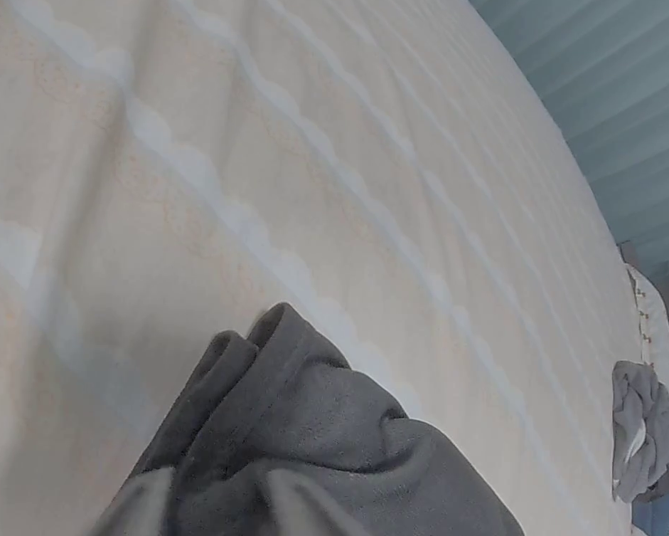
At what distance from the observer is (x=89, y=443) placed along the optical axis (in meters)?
0.081

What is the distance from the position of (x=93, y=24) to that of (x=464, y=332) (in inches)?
10.32

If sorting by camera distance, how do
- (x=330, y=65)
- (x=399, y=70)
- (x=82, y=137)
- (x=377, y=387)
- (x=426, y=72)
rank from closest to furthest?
(x=82, y=137)
(x=377, y=387)
(x=330, y=65)
(x=399, y=70)
(x=426, y=72)

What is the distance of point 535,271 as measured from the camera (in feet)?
1.247

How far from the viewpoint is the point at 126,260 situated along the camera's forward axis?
0.106 metres

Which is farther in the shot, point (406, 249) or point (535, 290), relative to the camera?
point (535, 290)

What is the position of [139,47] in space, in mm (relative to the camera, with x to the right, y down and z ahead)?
(-79, -101, 134)

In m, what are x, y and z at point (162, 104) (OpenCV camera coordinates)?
(-0.067, -0.070, 0.134)

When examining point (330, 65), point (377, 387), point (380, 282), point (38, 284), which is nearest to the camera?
point (38, 284)

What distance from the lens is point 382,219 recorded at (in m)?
0.211

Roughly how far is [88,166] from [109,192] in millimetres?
12

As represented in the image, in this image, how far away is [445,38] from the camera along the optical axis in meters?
0.489

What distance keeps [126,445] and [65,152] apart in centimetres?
10.0

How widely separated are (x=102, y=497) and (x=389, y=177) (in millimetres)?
218

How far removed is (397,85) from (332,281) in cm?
20.7

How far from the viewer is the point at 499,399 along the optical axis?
0.819ft

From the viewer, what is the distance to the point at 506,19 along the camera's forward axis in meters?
1.181

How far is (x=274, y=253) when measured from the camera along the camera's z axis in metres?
0.150

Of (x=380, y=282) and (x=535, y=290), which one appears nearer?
(x=380, y=282)

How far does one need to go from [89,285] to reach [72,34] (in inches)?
4.45

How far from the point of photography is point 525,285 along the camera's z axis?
1.121 ft

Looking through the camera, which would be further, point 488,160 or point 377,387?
point 488,160

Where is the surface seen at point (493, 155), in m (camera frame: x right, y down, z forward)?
(0.180, -0.122, 0.406)
